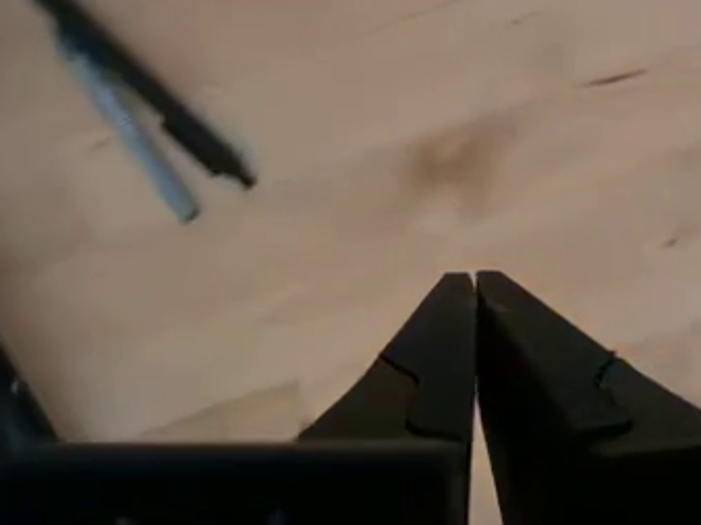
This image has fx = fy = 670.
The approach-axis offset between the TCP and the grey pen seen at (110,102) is 6.1 inches.
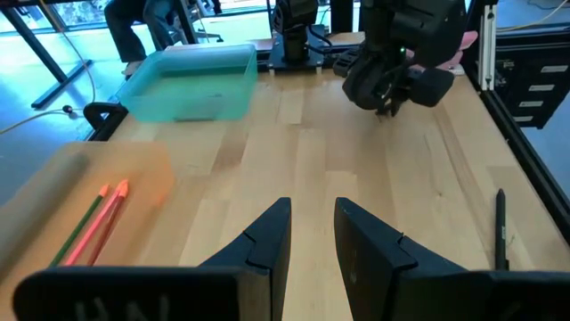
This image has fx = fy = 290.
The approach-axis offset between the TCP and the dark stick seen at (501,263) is 6.6 inches.
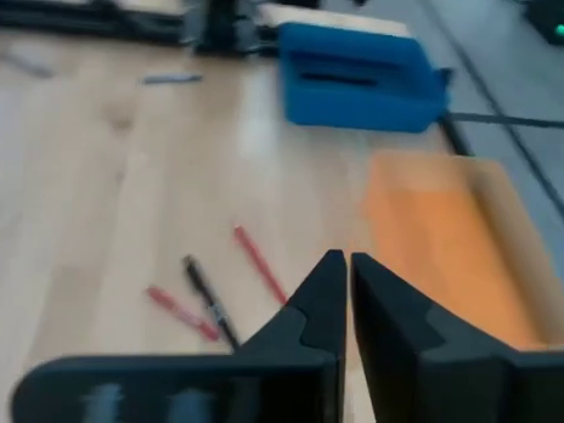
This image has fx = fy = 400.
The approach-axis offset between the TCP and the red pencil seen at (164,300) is 9.2 inches.
